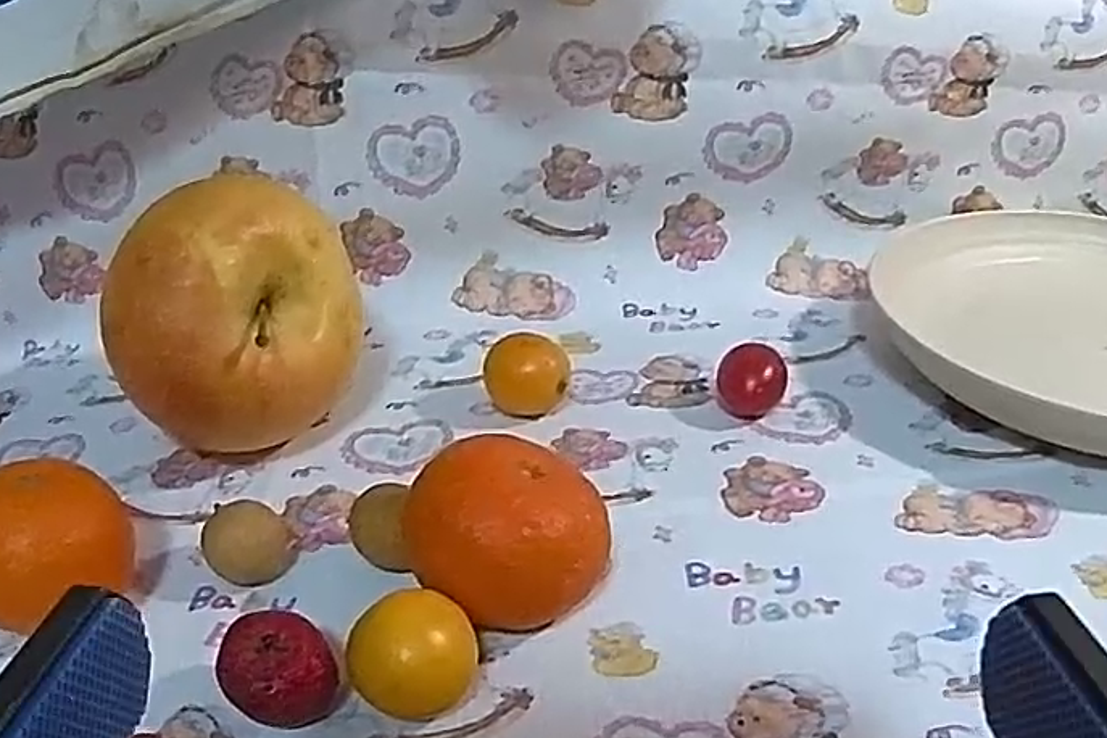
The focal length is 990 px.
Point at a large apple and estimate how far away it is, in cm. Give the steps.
Location: (236, 313)
Endpoints: (179, 187), (281, 442)
Span in the image = √((281 - 179)² + (442 - 187)²) = 275 px
True span ≈ 8.4 cm
Depth = focal length · true span / span in the image = 990 · 8.4 / 275 = 30.2 cm
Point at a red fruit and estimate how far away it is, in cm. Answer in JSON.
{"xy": [281, 669], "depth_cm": 19.8}
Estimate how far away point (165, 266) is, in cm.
27.3
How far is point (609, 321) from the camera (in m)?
0.394
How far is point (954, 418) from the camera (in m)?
0.312
